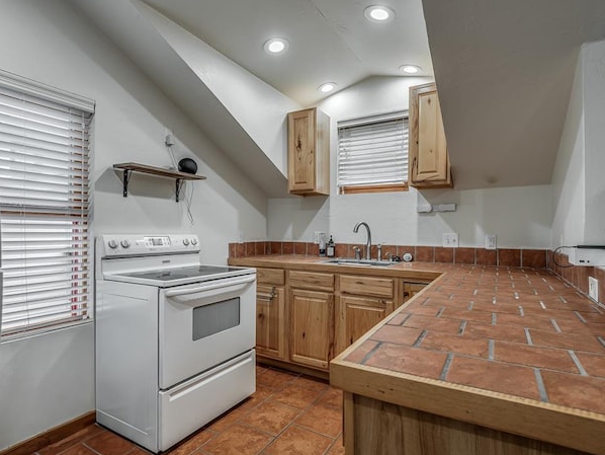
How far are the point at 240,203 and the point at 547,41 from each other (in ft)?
8.01

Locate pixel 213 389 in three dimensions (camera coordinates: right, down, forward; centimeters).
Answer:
(-53, 97, 209)

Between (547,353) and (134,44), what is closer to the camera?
(547,353)

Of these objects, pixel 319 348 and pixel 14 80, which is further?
pixel 319 348

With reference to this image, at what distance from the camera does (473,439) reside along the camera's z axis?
0.63m

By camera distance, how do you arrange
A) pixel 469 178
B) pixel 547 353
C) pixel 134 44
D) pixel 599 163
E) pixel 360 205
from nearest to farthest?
pixel 547 353 < pixel 599 163 < pixel 134 44 < pixel 469 178 < pixel 360 205

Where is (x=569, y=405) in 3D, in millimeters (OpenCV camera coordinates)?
(420, 281, 557)

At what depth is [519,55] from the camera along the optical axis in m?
1.43

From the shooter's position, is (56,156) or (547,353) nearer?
(547,353)

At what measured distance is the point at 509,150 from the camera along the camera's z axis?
2.14 m

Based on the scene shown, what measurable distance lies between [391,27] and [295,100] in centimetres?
132

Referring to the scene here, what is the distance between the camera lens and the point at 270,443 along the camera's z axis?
1889 millimetres

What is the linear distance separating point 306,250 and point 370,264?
2.44 feet

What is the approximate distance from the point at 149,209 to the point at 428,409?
2.24 metres

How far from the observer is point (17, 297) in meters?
1.77

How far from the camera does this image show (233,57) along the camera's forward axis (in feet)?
8.40

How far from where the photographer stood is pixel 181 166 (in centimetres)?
253

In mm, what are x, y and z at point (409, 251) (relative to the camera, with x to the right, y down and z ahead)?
(883, 202, 2911)

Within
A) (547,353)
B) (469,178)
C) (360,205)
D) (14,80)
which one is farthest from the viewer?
(360,205)

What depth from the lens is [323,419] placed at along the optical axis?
2.14 m

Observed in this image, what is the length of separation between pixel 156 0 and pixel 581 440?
2.44m

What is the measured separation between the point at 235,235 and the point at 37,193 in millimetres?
1548

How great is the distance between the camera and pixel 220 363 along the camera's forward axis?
2.15 m
